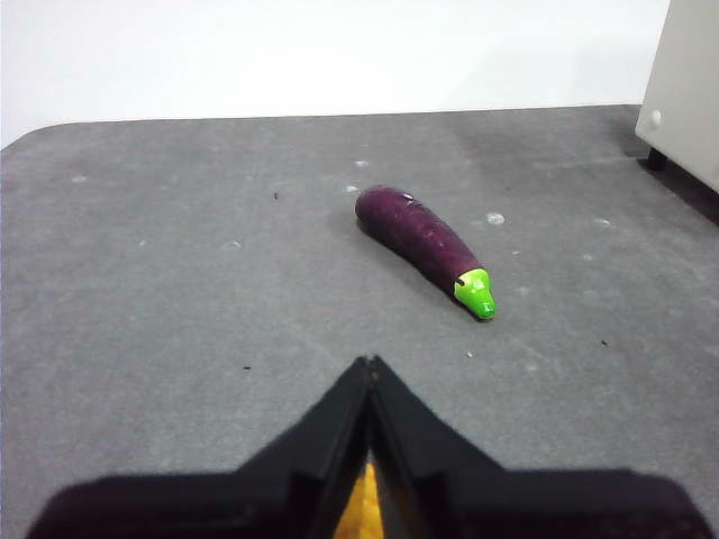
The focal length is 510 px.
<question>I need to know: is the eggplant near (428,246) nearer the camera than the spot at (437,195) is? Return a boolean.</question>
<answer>true</answer>
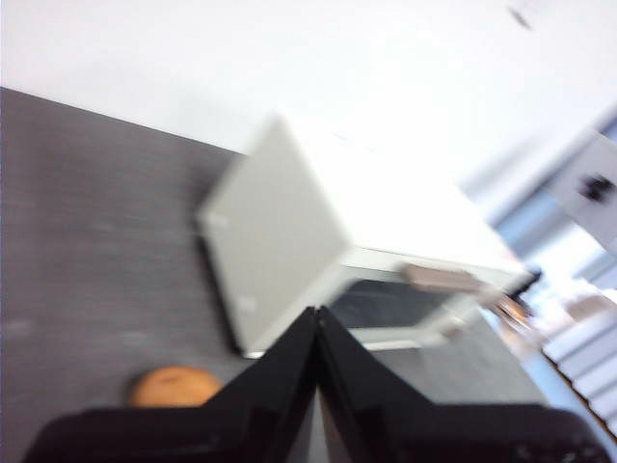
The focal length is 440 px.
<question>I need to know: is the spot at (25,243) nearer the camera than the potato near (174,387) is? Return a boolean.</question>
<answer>false</answer>
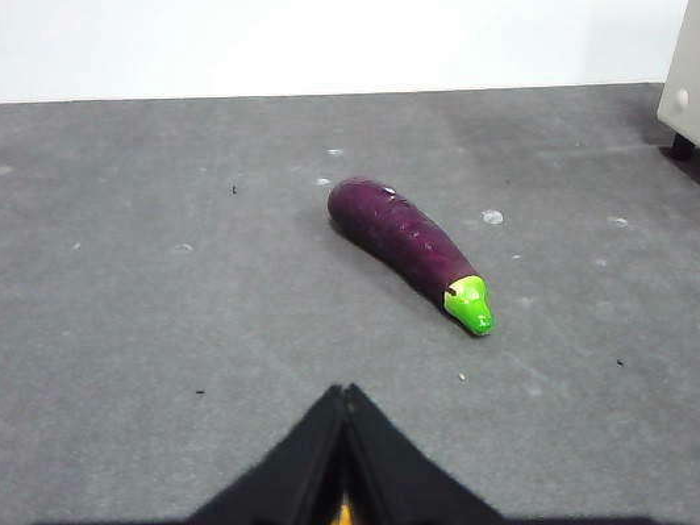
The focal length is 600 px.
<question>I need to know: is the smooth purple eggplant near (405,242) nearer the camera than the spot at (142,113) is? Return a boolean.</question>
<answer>true</answer>
